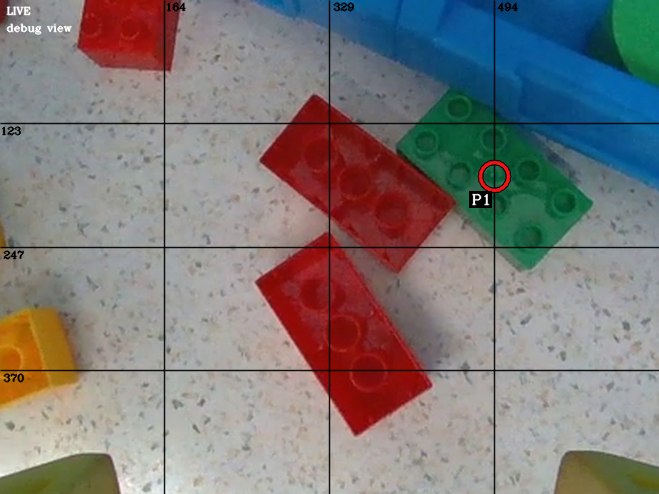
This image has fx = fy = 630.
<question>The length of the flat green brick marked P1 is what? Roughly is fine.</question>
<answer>~64 mm</answer>
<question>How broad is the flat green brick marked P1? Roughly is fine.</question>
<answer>~33 mm</answer>
